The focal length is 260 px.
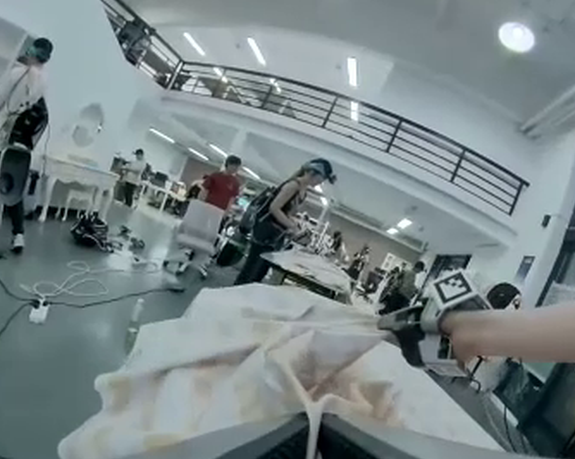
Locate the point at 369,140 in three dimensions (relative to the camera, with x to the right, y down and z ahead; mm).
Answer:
(1481, -1710, 4760)

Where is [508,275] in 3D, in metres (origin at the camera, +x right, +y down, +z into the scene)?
(3.531, 0.577, 3.307)

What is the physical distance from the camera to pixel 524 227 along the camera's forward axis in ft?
11.259

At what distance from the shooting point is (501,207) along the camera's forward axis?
3984 millimetres

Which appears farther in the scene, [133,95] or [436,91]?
[436,91]

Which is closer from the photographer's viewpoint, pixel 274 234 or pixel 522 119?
pixel 274 234

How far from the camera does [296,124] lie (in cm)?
475.8

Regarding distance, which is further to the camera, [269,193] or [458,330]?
[269,193]

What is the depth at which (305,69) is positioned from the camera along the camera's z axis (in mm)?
7370

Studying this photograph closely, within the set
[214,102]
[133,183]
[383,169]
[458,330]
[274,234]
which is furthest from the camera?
[133,183]

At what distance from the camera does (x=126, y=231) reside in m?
3.549

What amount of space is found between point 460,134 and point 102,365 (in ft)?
19.026

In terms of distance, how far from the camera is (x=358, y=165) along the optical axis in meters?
4.478

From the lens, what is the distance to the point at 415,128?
4.476 metres

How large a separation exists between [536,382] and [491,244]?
296.0 centimetres

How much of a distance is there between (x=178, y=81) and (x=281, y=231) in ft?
19.309

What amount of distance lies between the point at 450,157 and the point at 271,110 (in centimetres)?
351.0

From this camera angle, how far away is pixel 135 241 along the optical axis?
3.232 meters

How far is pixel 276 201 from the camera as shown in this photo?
219.6 cm

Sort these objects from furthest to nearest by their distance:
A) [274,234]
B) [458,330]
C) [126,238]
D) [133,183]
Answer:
[133,183] → [126,238] → [274,234] → [458,330]

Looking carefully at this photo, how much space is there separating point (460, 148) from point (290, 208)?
12.830 feet

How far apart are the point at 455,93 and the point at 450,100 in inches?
8.30

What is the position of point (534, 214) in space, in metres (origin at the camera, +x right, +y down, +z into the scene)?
(3.973, -0.477, 3.278)
